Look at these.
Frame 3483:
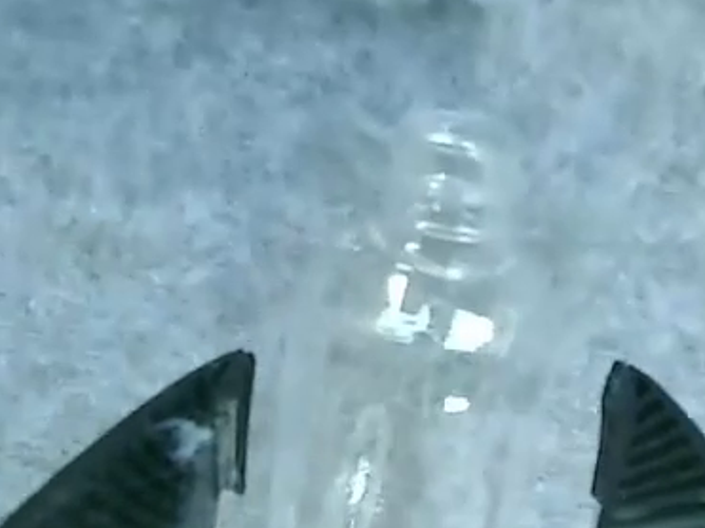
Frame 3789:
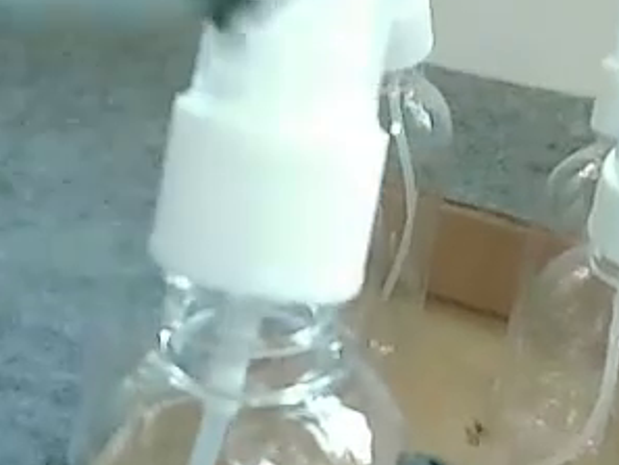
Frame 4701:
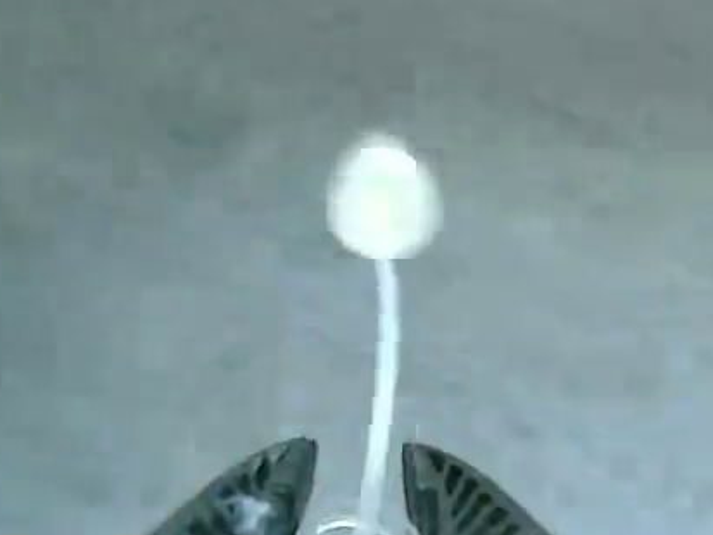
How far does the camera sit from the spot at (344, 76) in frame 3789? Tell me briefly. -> Around 8.7 centimetres.
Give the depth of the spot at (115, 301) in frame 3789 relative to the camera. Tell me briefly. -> 33.8 centimetres, roughly.
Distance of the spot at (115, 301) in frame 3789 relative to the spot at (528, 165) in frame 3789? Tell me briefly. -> Approximately 19.9 centimetres.
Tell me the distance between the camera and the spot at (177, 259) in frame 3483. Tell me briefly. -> Somewhere near 15.1 centimetres.
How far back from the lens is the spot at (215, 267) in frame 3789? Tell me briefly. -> About 9.1 centimetres from the camera.
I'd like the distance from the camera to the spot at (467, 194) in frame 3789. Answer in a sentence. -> The depth is 40.7 centimetres.
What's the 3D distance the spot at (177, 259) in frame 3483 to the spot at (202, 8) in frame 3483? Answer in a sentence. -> I get 4.5 centimetres.
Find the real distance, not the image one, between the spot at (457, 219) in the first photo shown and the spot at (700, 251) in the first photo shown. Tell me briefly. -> ~4.1 centimetres
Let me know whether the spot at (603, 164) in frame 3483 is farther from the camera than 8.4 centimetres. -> yes
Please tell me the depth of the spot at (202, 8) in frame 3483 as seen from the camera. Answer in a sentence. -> The depth is 13.0 centimetres.
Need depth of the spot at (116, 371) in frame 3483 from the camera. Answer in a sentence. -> That's 16.4 centimetres.
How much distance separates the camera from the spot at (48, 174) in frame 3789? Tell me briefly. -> 40.0 centimetres from the camera.
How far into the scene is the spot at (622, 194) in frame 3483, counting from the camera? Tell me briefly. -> Roughly 14.1 centimetres from the viewpoint.
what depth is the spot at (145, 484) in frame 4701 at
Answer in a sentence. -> It's about 26.5 centimetres away.
